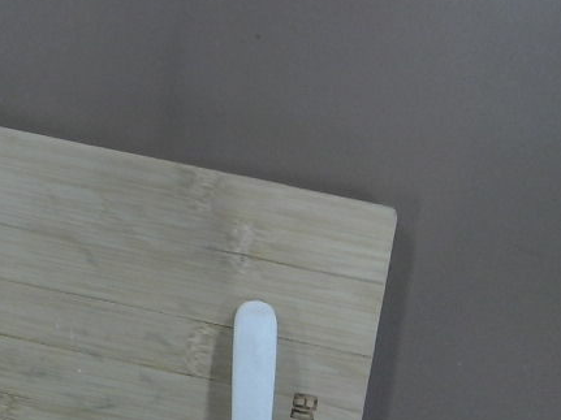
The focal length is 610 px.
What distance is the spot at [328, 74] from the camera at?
around 285 millimeters
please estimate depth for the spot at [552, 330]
around 279 millimeters
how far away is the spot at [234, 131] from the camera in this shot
around 277 millimeters
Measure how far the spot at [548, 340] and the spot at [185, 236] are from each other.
around 167 millimeters
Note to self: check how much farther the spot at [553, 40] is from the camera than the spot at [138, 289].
around 49 millimeters
